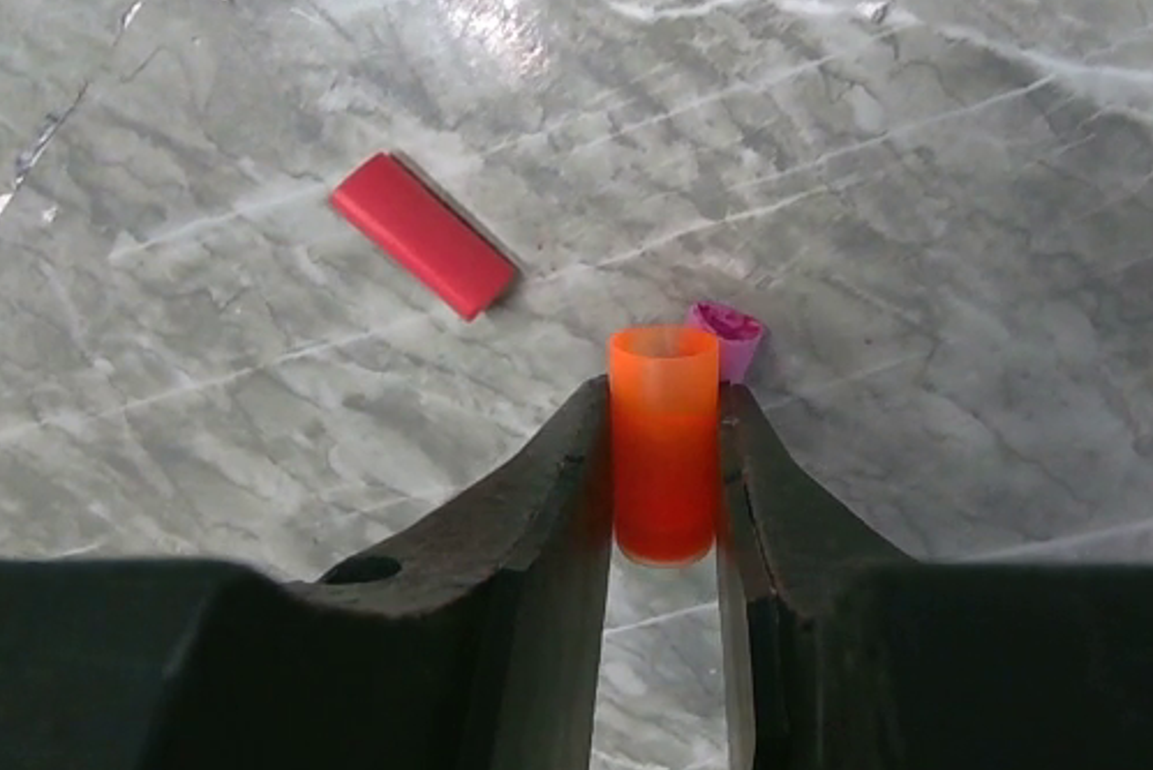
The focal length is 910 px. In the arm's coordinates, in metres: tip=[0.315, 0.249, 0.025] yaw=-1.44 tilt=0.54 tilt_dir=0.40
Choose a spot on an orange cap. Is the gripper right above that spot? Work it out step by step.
Orange cap: pixel (664, 435)
Going straight down, the gripper lands at: (663, 403)
Error right in the image ≈ 0.003 m
Error up in the image ≈ 0.003 m
Image right, in the arm's axes = (cos(yaw), sin(yaw)) = (cos(-1.44), sin(-1.44)) = (0.130, -0.991)
Image up, in the arm's axes = (-sin(yaw), cos(yaw)) = (0.991, 0.130)
Move = error right · image right + error up · image up = 0.003 · (0.130, -0.991) + 0.003 · (0.991, 0.130) = (0.003, -0.003) m
Target = tip + move = (0.315, 0.249) + (0.003, -0.003) = (0.318, 0.246) m
Length of the move = √(0.003² + (-0.003)²) = 0.004 m
Lined up (within 0.02 m)? 0.004 < 0.02, so yes
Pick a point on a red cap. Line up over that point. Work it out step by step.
Red cap: pixel (421, 234)
Going straight down, the gripper lands at: (663, 403)
Error right in the image ≈ -0.041 m
Error up in the image ≈ 0.026 m
Image right, in the arm's axes = (cos(yaw), sin(yaw)) = (cos(-1.44), sin(-1.44)) = (0.130, -0.991)
Image up, in the arm's axes = (-sin(yaw), cos(yaw)) = (0.991, 0.130)
Move = error right · image right + error up · image up = -0.041 · (0.130, -0.991) + 0.026 · (0.991, 0.130) = (0.020, 0.044) m
Target = tip + move = (0.315, 0.249) + (0.020, 0.044) = (0.335, 0.293) m
Length of the move = √(0.020² + 0.044²) = 0.048 m
Already lined up (within 0.02 m)? 0.048 ≥ 0.02, so no
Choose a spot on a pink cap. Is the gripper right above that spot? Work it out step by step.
Pink cap: pixel (731, 336)
Going straight down, the gripper lands at: (663, 403)
Error right in the image ≈ 0.010 m
Error up in the image ≈ 0.011 m
Image right, in the arm's axes = (cos(yaw), sin(yaw)) = (cos(-1.44), sin(-1.44)) = (0.130, -0.991)
Image up, in the arm's axes = (-sin(yaw), cos(yaw)) = (0.991, 0.130)
Move = error right · image right + error up · image up = 0.010 · (0.130, -0.991) + 0.011 · (0.991, 0.130) = (0.012, -0.008) m
Target = tip + move = (0.315, 0.249) + (0.012, -0.008) = (0.327, 0.241) m
Length of the move = √(0.012² + (-0.008)²) = 0.014 m
Lined up (within 0.02 m)? 0.014 < 0.02, so yes
